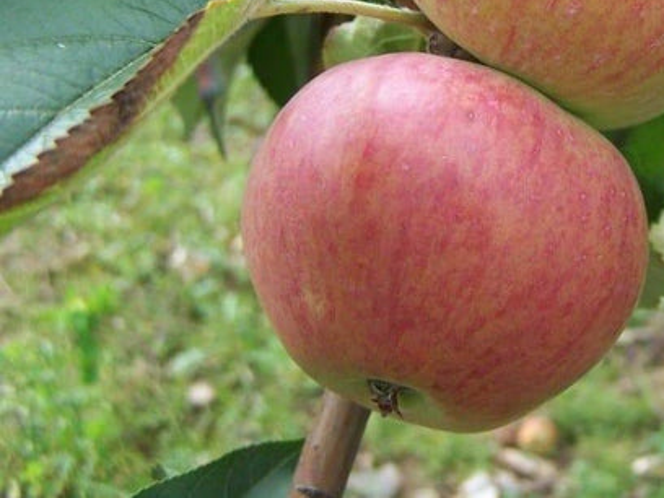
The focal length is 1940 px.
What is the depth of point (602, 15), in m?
0.338
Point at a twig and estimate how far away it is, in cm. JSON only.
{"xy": [329, 449], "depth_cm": 37.7}
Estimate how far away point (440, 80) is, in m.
0.334
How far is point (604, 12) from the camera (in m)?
0.337
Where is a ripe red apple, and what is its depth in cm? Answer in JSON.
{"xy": [441, 238], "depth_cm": 32.5}
